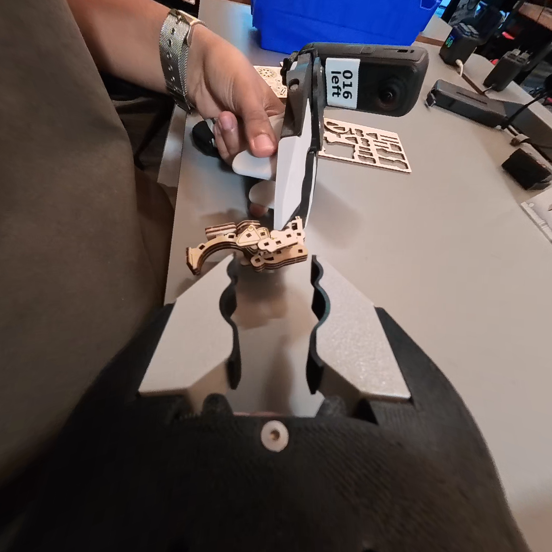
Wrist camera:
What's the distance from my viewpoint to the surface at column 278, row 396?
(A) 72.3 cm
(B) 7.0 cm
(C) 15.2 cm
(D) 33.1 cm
(C) 15.2 cm
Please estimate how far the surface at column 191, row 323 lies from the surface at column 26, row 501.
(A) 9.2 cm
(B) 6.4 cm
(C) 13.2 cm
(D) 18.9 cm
(C) 13.2 cm
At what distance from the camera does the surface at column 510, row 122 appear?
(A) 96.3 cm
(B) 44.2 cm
(B) 44.2 cm
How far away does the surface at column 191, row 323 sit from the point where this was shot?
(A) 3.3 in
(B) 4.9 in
(A) 3.3 in
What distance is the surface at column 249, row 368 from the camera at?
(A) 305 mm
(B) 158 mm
(B) 158 mm
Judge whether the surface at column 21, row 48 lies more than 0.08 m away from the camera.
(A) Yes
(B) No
(A) Yes
